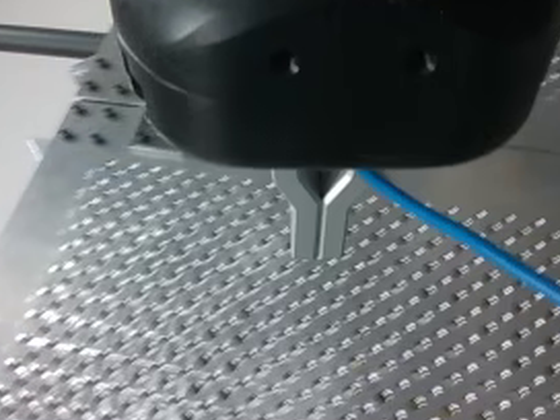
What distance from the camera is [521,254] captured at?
17.35 inches

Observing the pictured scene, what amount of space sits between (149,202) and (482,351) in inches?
10.69

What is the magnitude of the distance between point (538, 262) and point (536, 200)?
5.3 centimetres

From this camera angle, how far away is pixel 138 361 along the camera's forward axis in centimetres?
42.3

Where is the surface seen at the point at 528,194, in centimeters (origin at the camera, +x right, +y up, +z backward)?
(18.3, 1.1, -46.8)

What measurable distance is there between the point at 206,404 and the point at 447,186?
239mm

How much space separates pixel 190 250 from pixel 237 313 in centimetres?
6.6

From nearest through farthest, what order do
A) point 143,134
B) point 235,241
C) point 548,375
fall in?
point 548,375
point 235,241
point 143,134

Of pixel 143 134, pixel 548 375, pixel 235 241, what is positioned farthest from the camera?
pixel 143 134

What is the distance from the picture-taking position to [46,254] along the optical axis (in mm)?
480

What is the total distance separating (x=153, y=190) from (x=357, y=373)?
0.220 meters

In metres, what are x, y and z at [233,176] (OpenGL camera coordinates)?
(-0.037, 0.027, -0.505)

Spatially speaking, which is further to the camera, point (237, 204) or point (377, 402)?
point (237, 204)

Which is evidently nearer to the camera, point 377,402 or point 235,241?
point 377,402

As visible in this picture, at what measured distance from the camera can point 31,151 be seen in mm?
558

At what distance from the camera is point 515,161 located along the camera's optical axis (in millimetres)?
486

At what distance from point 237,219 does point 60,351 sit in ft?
0.520

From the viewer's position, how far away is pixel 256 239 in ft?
1.538

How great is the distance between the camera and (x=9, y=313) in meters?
0.454

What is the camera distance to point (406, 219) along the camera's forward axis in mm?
468

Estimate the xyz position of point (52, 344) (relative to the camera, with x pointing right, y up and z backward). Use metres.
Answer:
(-0.160, -0.095, -0.437)

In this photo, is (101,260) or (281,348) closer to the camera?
(281,348)

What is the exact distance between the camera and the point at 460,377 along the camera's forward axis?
1.302ft
